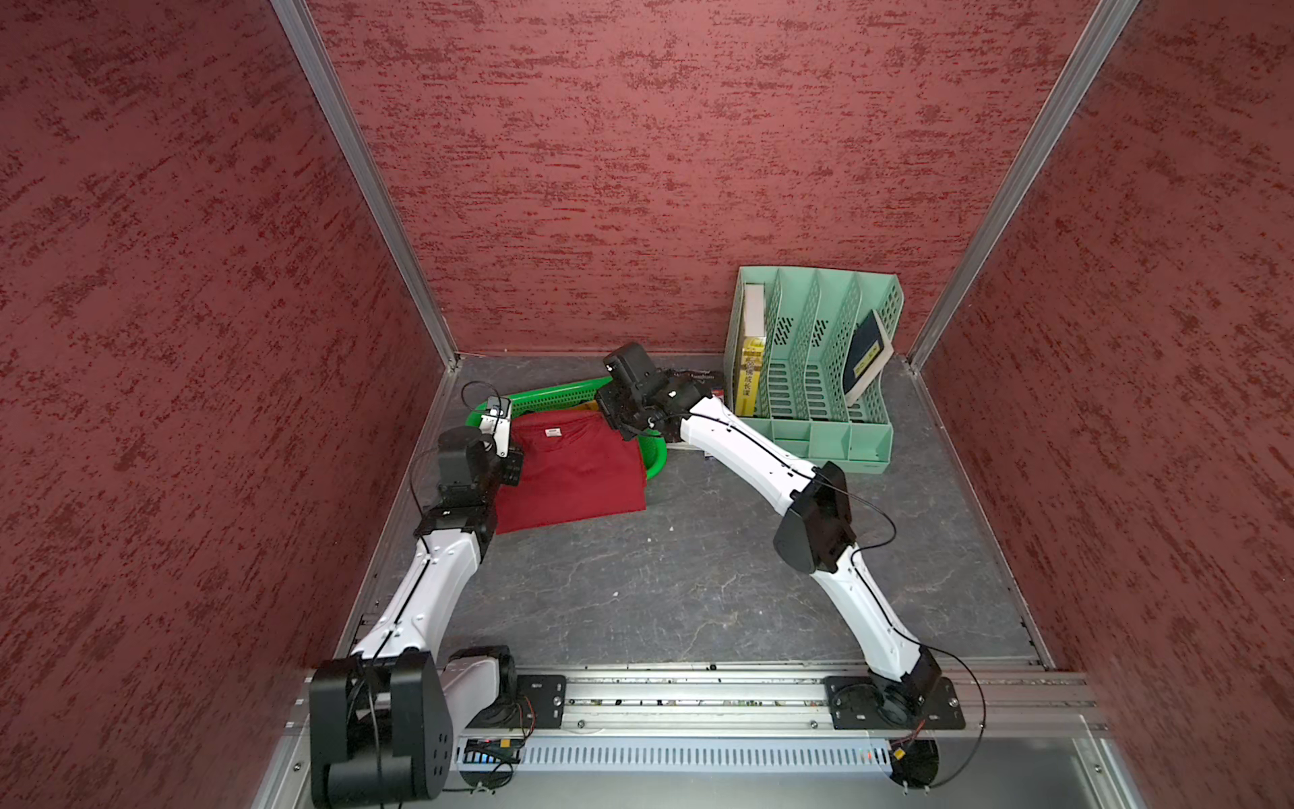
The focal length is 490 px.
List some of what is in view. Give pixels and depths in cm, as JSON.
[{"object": "dark blue book in organizer", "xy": [869, 348], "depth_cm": 104.8}]
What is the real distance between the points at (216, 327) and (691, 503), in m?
0.78
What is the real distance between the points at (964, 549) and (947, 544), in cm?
2.8
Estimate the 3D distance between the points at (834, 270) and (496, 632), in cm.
96.0
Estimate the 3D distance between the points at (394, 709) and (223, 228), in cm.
62.3
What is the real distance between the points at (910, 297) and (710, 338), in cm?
47.3
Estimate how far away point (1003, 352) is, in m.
0.97
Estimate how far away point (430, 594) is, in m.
0.49
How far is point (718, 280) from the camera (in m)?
1.09
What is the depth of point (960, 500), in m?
0.99
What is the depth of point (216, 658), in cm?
62.0
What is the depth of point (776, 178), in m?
0.91
